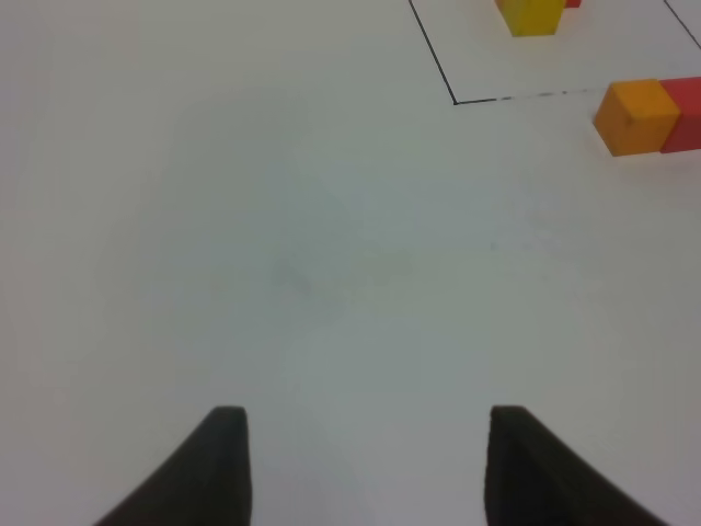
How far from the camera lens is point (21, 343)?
0.394 m

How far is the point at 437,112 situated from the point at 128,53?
26.5 centimetres

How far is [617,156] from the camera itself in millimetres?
522

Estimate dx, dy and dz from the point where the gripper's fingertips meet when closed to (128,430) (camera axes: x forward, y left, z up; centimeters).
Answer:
(24.1, 12.7, -5.9)

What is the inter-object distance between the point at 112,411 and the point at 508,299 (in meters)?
0.249

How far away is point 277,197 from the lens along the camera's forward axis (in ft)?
1.563

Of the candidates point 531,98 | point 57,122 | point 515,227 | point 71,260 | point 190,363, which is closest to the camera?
point 190,363

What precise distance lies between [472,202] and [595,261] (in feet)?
0.308

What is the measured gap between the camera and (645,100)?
503mm

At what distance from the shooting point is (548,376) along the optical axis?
1.309ft

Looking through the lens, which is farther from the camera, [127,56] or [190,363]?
[127,56]

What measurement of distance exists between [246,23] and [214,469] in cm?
56.8

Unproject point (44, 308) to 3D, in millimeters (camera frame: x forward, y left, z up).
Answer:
(409, 191, -25)

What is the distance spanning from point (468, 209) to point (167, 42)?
0.304 metres

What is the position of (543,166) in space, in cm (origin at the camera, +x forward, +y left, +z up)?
(51.2, -14.4, 7.8)

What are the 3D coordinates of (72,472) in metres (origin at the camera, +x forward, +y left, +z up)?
(0.349, 0.148, -0.107)

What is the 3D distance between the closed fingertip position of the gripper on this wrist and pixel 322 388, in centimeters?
26.7

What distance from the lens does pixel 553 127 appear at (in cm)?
53.9

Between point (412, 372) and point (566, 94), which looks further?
point (566, 94)

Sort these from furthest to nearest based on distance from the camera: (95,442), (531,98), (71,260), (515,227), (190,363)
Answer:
(531,98), (515,227), (71,260), (190,363), (95,442)

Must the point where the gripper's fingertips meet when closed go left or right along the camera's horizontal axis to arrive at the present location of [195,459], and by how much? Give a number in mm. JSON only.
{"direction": "left", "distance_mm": 27}

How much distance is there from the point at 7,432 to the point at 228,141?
253 millimetres

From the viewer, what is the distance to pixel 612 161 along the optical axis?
0.518 meters

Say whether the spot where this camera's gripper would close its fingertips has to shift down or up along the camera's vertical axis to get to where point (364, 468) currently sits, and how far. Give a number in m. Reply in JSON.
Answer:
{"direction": "down", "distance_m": 0.078}

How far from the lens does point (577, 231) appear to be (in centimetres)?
47.2

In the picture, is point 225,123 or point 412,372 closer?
point 412,372

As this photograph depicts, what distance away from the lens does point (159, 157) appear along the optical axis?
494mm
